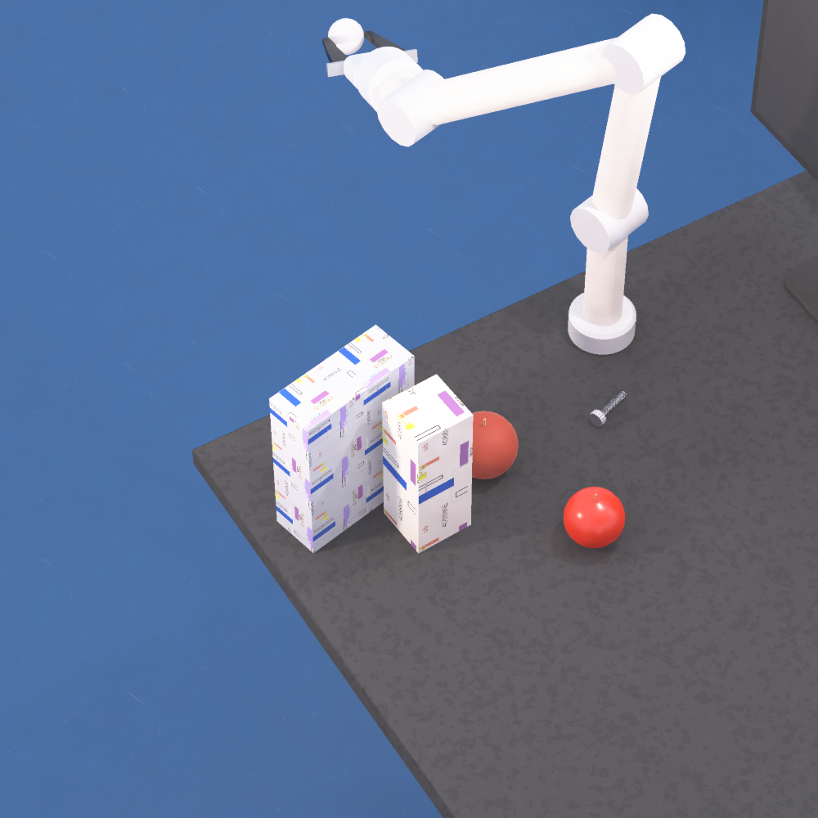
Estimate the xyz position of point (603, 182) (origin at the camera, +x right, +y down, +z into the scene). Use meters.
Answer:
(0.213, -0.248, 3.222)

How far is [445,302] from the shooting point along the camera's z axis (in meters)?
4.672

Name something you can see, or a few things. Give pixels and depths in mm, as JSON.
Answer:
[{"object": "bolt", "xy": [600, 415], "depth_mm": 3338}, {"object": "ball", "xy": [347, 35], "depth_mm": 3464}]

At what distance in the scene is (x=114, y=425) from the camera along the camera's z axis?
4.513 meters

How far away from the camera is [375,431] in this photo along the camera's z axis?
3175 millimetres

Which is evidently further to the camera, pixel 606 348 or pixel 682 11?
pixel 682 11

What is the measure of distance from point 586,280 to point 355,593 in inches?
18.29

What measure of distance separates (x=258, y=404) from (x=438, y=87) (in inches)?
56.38

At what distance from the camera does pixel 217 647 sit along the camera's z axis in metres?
4.247

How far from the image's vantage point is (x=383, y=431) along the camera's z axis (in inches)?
124.43

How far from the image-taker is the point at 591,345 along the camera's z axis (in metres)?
3.406

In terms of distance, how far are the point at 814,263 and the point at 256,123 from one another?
164.1 centimetres

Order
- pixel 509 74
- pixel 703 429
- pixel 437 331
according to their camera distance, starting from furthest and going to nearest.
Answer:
pixel 437 331 > pixel 703 429 > pixel 509 74

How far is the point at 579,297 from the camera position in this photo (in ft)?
11.256

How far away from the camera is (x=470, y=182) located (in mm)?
4840

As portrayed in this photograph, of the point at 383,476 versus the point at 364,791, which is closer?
the point at 383,476

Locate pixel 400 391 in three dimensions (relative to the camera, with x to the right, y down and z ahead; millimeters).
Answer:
(-9, -19, 3163)

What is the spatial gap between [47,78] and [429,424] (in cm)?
208.2
